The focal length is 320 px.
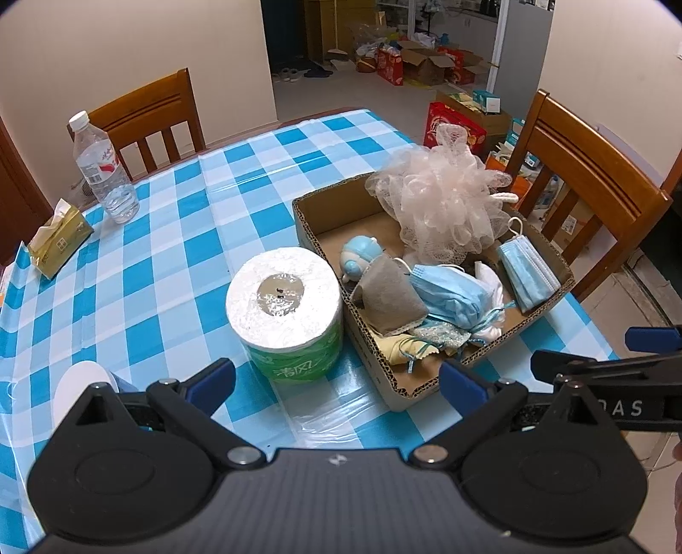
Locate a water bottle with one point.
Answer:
[104,170]

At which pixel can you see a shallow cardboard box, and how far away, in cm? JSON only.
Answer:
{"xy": [550, 300], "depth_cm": 28.4}

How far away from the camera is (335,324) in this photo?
253 millimetres

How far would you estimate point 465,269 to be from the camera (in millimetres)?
355

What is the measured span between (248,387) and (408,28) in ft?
12.930

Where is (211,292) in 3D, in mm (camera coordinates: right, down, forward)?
(-158, 9, 378)

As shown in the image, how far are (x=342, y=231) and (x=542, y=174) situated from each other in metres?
0.537

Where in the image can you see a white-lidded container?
(85, 379)

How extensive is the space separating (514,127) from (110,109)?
1682 mm

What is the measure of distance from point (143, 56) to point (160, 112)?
1.164 meters

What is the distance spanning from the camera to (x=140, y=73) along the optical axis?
1.274 metres

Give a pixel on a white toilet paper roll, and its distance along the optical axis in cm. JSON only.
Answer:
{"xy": [284, 305], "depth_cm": 25.0}

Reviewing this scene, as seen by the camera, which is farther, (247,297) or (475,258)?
(475,258)

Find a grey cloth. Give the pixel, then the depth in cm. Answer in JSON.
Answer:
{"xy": [390, 293], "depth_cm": 30.1}

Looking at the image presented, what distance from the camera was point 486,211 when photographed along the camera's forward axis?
1.069 feet

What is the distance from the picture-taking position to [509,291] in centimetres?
34.7

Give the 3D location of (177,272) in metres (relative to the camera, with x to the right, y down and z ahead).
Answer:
(-0.221, -0.018, 0.398)

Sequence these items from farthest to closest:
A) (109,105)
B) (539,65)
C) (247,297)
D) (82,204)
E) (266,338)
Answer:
(82,204)
(539,65)
(109,105)
(247,297)
(266,338)

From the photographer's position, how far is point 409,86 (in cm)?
254.6

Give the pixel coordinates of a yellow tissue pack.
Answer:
(59, 240)

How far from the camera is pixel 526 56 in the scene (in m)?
1.296

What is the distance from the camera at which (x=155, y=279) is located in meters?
0.393

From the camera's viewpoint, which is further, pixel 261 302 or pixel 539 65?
pixel 539 65
